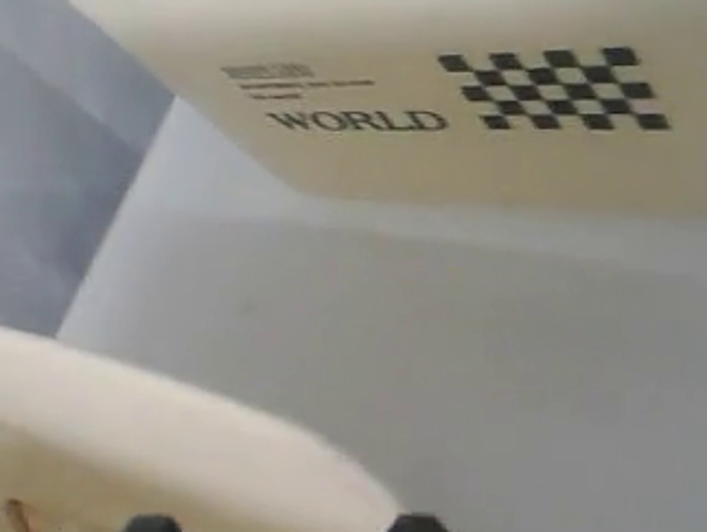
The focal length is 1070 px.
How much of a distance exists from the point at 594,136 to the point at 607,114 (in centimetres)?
1.3

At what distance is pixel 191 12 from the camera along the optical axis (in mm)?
265

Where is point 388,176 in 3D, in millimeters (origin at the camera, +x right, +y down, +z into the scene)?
(10, -27, 331)

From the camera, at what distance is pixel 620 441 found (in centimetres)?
29.3

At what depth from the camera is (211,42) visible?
0.279 metres

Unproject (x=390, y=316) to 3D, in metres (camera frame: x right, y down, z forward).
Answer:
(0.012, 0.016, 0.347)

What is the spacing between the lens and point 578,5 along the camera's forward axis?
222 millimetres

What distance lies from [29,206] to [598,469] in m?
0.279

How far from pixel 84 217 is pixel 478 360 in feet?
0.762

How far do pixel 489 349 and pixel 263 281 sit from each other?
93 mm

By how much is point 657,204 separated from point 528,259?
0.154ft

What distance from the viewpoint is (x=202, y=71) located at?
0.971 feet

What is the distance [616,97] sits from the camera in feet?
0.829

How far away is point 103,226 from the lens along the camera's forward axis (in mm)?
494

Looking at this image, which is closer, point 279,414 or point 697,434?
point 697,434

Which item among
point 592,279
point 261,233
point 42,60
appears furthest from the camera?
point 42,60

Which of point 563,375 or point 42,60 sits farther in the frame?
point 42,60

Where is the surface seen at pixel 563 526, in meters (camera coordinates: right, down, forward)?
(0.055, 0.069, 0.288)

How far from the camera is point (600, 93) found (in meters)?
0.252

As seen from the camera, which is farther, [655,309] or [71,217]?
[71,217]

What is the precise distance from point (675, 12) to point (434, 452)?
14.7 cm

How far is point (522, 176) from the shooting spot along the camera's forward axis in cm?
30.5

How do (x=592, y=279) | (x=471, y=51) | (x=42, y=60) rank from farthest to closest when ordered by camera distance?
(x=42, y=60) → (x=592, y=279) → (x=471, y=51)
